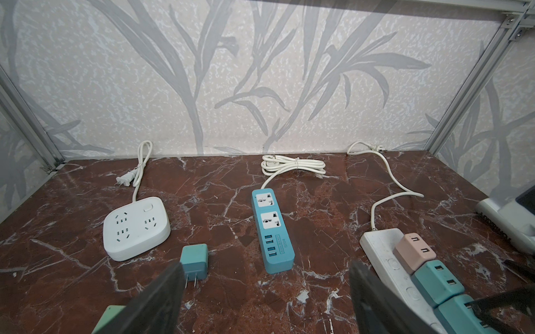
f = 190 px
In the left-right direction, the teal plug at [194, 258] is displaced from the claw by one hundred fifteen millimetres to the left.
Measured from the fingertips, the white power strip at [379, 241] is three hundred thirty-two millimetres away.
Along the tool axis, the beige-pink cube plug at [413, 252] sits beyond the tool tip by one hundred thirty-eight millimetres.
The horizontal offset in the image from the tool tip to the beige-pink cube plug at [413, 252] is two hundred twenty-eight millimetres to the right.
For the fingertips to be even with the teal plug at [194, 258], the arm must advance one hundred forty-nine millimetres.
